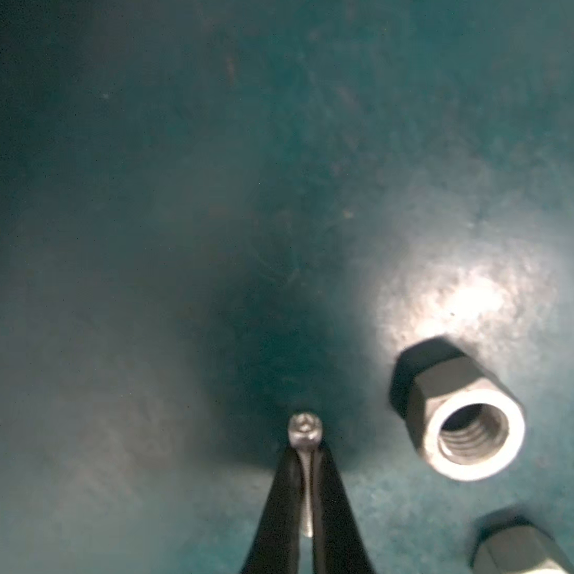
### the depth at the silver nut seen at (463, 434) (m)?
0.090

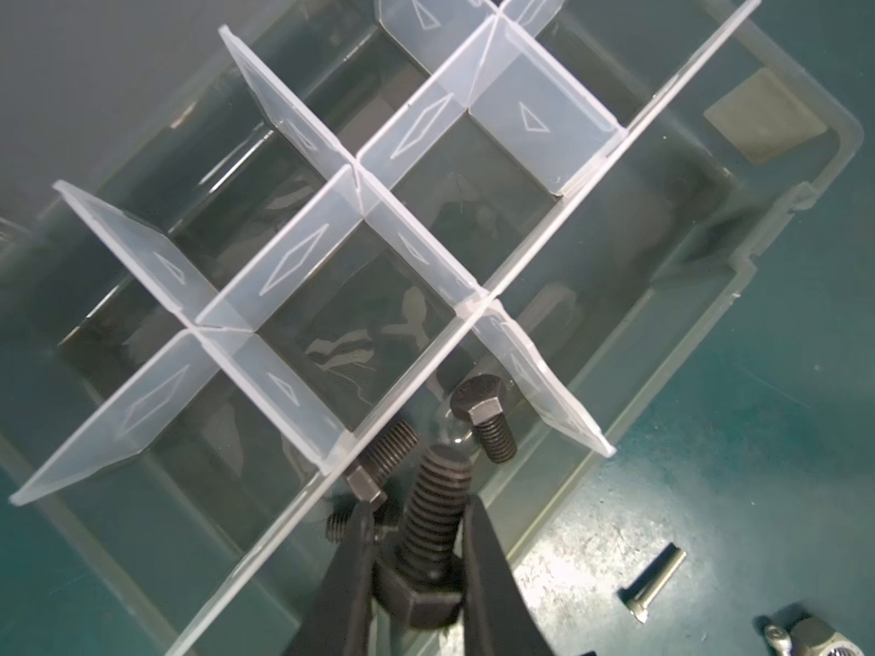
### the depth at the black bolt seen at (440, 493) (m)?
0.074

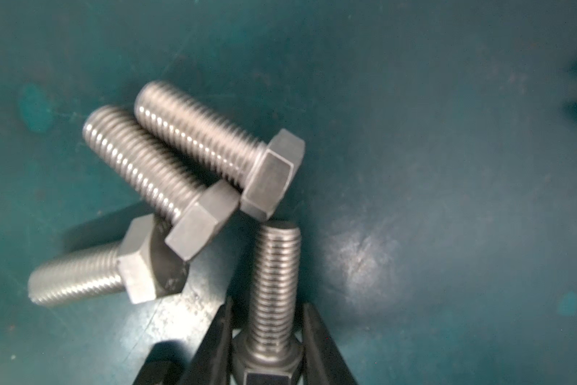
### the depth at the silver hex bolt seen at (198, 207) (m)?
0.072

